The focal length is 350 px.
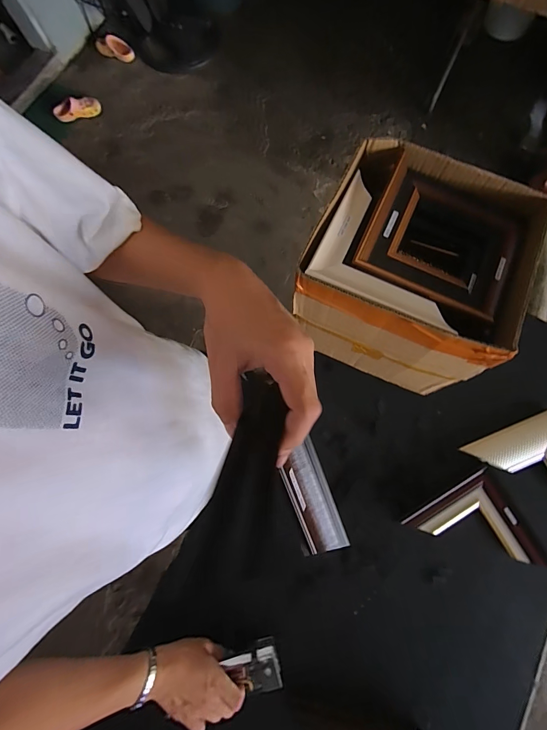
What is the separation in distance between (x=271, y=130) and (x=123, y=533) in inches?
72.97

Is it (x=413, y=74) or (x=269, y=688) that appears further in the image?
(x=413, y=74)

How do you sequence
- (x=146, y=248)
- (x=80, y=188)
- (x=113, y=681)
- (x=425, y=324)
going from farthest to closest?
1. (x=113, y=681)
2. (x=425, y=324)
3. (x=146, y=248)
4. (x=80, y=188)

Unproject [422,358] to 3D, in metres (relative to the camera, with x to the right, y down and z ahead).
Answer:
(0.215, -0.013, 0.477)

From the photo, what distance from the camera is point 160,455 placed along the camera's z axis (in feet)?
1.24

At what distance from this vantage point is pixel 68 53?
186.2 centimetres

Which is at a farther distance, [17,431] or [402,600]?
[402,600]

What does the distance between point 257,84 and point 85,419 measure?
6.979 feet

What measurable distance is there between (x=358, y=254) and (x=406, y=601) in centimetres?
57.0

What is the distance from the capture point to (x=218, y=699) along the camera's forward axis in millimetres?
520

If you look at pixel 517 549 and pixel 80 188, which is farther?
pixel 517 549

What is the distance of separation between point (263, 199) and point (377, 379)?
4.255ft

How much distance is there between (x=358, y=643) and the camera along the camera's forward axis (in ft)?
1.91

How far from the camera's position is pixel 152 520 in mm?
446

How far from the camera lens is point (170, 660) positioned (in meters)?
0.52

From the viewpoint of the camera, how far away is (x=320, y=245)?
1.429 ft

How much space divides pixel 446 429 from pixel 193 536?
0.49 metres

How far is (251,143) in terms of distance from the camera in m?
1.65

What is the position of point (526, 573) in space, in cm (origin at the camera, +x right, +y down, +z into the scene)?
(43.0, 34.6, 58.1)

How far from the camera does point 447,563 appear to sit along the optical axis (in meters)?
0.60

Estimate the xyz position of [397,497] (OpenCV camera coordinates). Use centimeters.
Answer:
(22.2, 22.8, 61.3)

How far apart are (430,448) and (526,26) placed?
239.4 centimetres

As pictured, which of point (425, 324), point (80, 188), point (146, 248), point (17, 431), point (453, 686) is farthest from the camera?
point (453, 686)
